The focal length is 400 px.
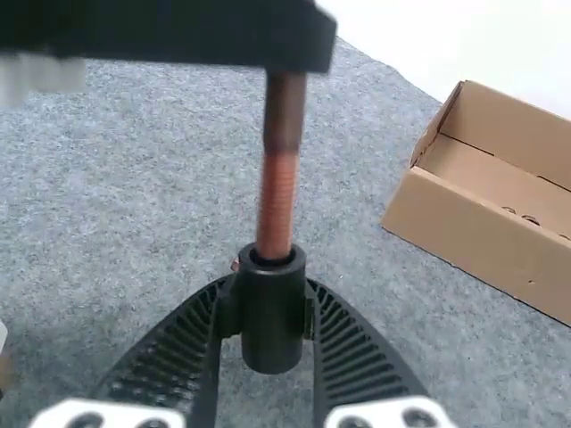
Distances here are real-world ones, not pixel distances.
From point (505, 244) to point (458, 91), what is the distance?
191mm

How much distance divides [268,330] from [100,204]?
23.5cm

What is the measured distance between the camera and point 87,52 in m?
0.09

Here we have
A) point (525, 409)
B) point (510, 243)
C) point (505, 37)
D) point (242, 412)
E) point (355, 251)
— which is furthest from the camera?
point (505, 37)

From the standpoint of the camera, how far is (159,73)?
435 millimetres

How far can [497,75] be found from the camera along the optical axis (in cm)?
45.3

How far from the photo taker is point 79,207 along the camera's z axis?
11.75 inches

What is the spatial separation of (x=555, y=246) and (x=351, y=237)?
0.14 meters

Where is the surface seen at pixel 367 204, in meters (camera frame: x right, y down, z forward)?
(0.066, -0.009, 0.361)

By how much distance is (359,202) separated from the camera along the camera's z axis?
14.19 inches

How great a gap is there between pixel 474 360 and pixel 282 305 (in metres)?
0.22

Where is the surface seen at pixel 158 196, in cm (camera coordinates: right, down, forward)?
(-10.8, -1.4, 32.1)

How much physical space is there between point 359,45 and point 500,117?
0.24 metres

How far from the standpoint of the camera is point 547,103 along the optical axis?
0.43 meters

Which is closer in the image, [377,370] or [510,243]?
[377,370]

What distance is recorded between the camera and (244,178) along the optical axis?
1.154 feet

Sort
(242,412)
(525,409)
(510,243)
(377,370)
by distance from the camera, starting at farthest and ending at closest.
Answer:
(510,243) → (525,409) → (242,412) → (377,370)

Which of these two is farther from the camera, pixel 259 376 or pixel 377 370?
pixel 259 376

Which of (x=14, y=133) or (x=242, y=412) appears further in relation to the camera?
(x=14, y=133)

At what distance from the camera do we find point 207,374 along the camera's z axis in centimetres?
9.1

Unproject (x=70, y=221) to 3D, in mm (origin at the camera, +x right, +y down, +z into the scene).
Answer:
(-159, 5, 288)

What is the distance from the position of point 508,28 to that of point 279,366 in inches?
17.73

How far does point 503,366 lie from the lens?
27.8 cm
